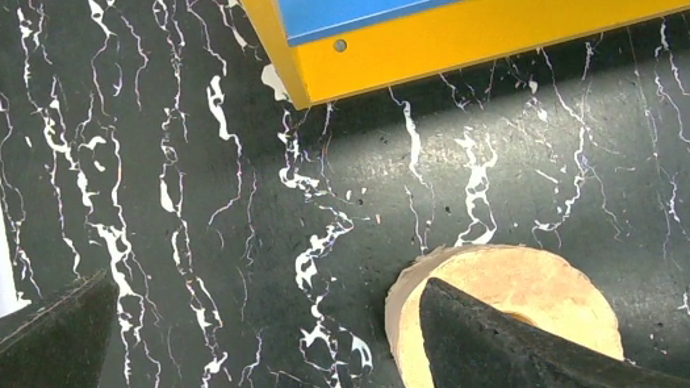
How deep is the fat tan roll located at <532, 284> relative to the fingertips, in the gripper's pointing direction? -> Approximately 2.6 inches.
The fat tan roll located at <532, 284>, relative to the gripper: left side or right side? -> Right.
